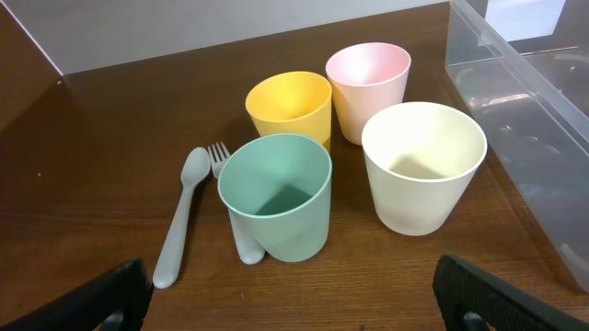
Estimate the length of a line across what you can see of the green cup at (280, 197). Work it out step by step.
Physical size ≈ 7.3 cm
Endpoints: (220, 194), (330, 200)
Size in the image = √((330 − 220)² + (200 − 194)²) = 110 px
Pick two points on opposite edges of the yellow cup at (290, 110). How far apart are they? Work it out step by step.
Physical size ≈ 7.2 cm
Endpoints: (246, 109), (330, 111)
Size in the image = √((330 − 246)² + (111 − 109)²) = 84 px
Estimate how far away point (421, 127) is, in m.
0.227
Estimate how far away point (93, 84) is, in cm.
57.3
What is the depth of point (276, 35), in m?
0.564
